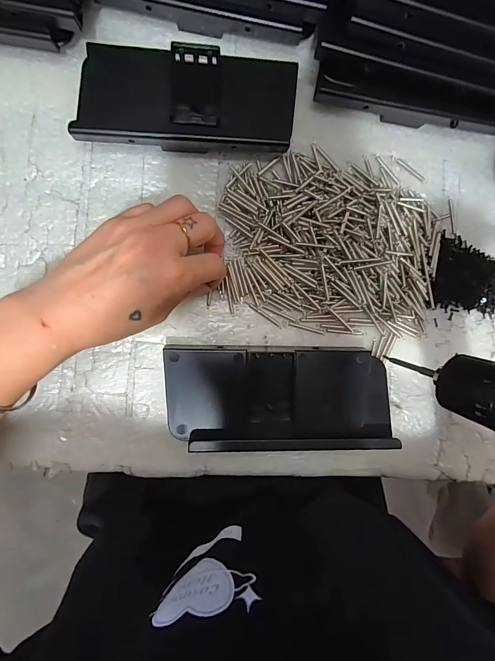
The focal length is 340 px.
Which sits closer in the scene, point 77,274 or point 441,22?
point 77,274

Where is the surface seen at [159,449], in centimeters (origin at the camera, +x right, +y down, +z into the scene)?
(-7.2, 9.6, 27.7)

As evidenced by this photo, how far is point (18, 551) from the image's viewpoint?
3.166 feet

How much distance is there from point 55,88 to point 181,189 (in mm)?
129

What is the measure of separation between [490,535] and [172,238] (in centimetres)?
30.2

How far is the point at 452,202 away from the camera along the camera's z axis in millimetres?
315

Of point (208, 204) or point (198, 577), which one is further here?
point (208, 204)

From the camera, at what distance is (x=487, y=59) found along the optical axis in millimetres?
263

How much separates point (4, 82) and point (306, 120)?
25.0 cm

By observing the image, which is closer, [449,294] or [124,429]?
[124,429]

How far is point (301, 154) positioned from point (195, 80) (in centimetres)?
10.3

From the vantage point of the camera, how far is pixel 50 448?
26.7cm

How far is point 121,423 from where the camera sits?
270 millimetres

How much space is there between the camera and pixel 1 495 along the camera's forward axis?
0.936m

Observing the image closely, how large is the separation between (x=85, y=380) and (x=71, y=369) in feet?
0.047

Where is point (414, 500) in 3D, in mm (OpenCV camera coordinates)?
(374, 379, 776)

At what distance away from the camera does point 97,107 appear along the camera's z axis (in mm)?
264

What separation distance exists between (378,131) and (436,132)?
5.6 cm

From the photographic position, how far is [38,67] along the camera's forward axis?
0.276 meters

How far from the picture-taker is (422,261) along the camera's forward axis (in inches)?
11.87

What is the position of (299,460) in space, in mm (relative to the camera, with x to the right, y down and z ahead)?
(44, 111, 293)
